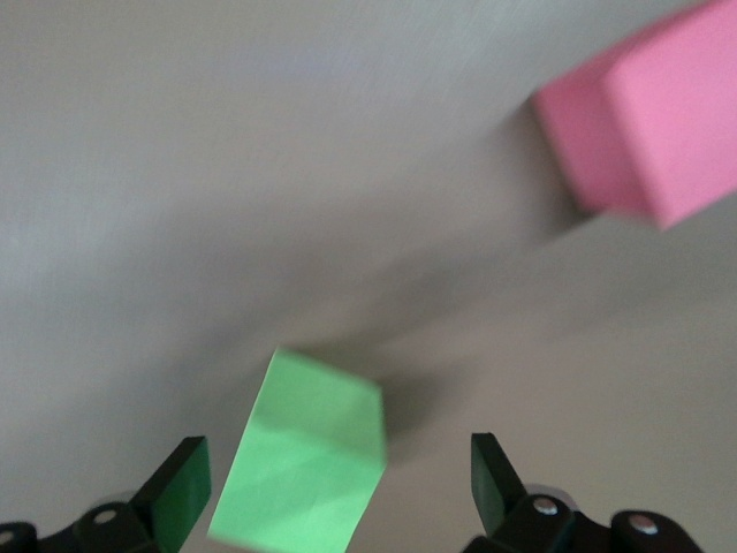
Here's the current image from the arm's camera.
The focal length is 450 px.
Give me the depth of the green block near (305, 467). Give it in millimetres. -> 176 millimetres.
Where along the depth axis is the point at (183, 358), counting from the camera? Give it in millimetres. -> 228 millimetres.
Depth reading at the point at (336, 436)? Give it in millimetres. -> 184 millimetres.
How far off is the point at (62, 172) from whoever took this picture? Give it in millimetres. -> 199 millimetres.
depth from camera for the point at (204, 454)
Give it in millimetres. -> 146 millimetres.
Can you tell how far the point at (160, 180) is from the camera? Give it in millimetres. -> 202 millimetres.
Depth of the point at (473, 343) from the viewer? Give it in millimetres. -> 232 millimetres.
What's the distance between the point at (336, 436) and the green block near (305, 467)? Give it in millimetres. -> 17 millimetres.
